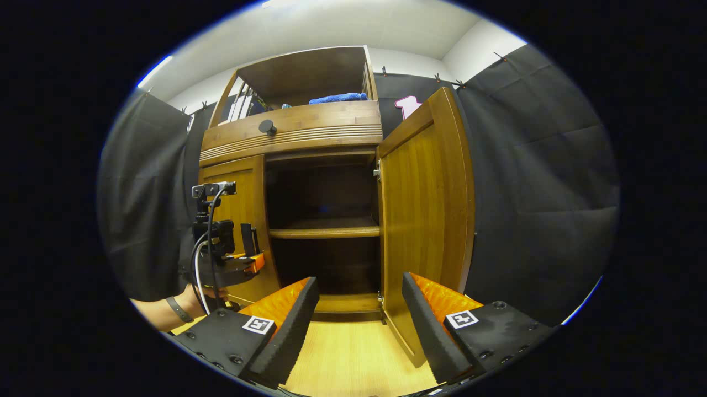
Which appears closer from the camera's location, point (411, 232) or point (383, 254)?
point (411, 232)

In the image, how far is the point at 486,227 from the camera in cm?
77.6

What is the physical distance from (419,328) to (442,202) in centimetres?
13.8

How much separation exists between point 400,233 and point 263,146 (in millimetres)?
376

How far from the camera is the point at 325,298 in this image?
476 millimetres

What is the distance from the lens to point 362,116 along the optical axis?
0.38 meters

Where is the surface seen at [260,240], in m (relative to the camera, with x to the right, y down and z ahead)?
(-0.226, 0.102, 0.376)

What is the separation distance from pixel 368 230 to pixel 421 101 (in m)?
0.91

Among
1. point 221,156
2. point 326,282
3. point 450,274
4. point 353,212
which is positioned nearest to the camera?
point 450,274

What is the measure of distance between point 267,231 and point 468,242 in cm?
39.7

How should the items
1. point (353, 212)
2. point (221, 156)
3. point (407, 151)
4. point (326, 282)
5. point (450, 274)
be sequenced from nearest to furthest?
1. point (450, 274)
2. point (407, 151)
3. point (221, 156)
4. point (326, 282)
5. point (353, 212)

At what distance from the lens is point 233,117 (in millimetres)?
428

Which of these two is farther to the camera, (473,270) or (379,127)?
(473,270)

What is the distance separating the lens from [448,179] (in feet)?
0.51

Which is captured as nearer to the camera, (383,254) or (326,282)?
(383,254)

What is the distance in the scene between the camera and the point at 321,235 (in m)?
0.40

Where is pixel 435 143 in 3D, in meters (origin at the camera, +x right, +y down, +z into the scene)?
(0.089, -0.074, 0.169)

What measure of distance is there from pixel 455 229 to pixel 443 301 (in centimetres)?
8.3

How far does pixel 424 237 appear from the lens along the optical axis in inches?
8.38

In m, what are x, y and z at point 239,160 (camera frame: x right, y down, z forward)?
(-0.286, -0.121, 0.360)

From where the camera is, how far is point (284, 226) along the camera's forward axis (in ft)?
1.54

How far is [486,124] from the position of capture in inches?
28.66

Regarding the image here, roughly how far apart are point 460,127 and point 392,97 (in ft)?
2.94
